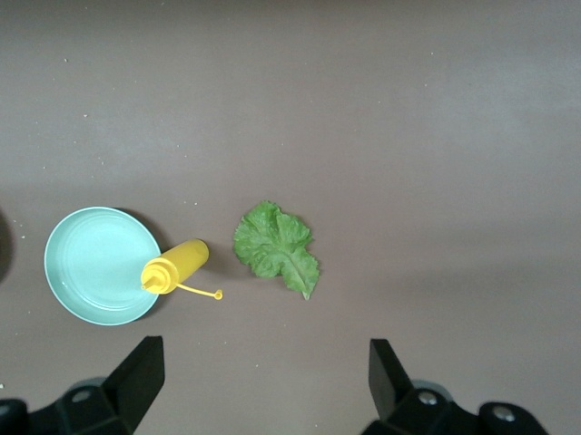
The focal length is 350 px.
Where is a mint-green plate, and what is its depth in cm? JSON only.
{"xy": [100, 248], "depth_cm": 57.9}
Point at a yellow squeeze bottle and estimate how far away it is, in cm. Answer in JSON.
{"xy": [164, 274], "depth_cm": 42.8}
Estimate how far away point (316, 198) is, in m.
0.555
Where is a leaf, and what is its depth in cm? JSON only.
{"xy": [270, 237], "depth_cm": 55.6}
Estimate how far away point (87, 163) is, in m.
0.567
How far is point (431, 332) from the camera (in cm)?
57.4
